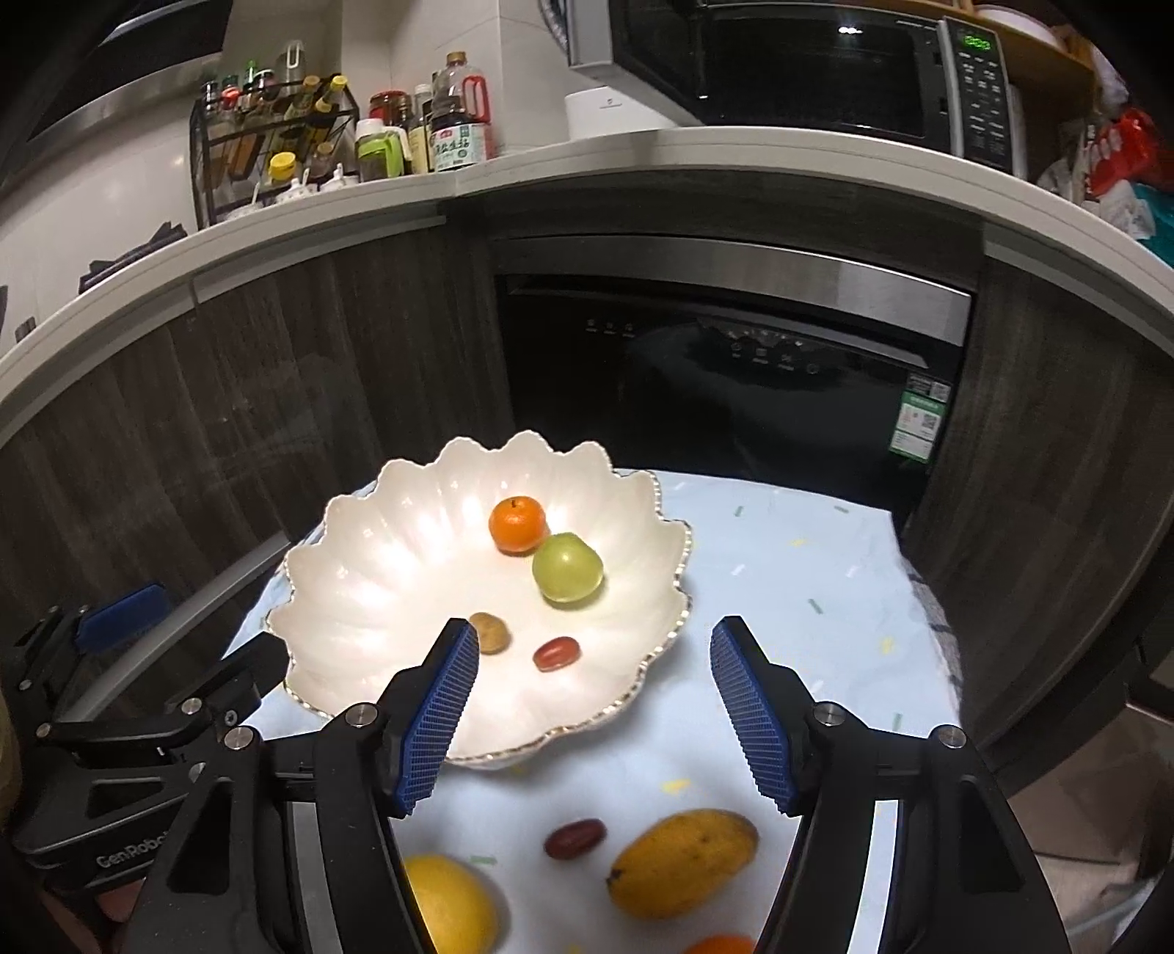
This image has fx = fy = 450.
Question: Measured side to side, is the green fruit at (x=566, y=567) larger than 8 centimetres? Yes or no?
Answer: no

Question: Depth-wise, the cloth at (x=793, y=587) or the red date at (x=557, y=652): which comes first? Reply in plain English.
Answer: Measured from the camera, the closer of the cloth at (x=793, y=587) and the red date at (x=557, y=652) is the red date.

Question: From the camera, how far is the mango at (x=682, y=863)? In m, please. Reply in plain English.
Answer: The camera is separated from the mango at (x=682, y=863) by 0.152 metres.

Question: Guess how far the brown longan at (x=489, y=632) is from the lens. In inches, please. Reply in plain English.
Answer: The range from the camera to the brown longan at (x=489, y=632) is 10.9 inches.

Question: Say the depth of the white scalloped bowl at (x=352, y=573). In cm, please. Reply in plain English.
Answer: Measured from the camera, the white scalloped bowl at (x=352, y=573) is 31.7 centimetres away.

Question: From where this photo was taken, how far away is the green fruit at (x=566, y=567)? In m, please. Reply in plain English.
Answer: The depth of the green fruit at (x=566, y=567) is 0.288 metres.

